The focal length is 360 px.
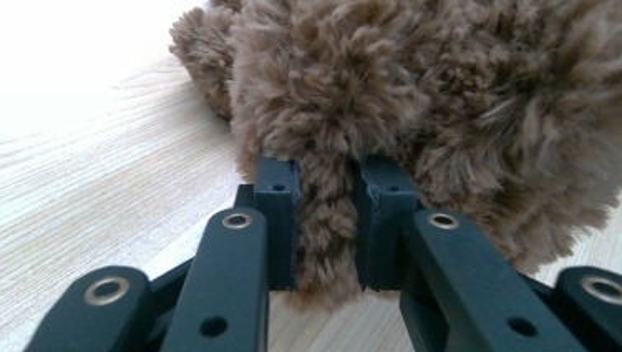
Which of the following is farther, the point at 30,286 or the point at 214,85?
the point at 214,85

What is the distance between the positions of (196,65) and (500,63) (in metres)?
0.170

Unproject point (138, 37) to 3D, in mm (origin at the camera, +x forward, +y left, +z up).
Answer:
(249, 123, 98)

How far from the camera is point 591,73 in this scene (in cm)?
8.5

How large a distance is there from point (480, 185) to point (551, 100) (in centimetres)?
2.6

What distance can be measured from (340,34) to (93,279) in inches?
2.95

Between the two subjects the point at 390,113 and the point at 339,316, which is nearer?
the point at 390,113

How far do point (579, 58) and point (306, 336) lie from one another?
5.32 inches

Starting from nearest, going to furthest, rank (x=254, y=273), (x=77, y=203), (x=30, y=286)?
1. (x=254, y=273)
2. (x=30, y=286)
3. (x=77, y=203)

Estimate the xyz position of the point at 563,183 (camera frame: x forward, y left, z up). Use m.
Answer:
(0.096, -0.066, -0.002)

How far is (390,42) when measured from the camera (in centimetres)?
8.8

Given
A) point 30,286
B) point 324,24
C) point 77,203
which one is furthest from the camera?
point 77,203

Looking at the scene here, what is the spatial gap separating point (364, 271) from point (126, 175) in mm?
143

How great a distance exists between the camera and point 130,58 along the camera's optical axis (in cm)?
23.3

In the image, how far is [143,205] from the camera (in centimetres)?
17.3

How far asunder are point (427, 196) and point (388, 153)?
0.053ft

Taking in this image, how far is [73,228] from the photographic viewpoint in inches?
6.19

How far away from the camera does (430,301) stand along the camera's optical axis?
0.239 feet

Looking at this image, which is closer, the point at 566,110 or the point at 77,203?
the point at 566,110

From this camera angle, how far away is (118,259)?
0.154 meters

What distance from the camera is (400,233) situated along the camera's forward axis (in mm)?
82

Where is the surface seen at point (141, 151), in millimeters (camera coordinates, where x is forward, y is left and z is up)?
(191, 92, 13)

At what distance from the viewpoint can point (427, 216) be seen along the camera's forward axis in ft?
0.255
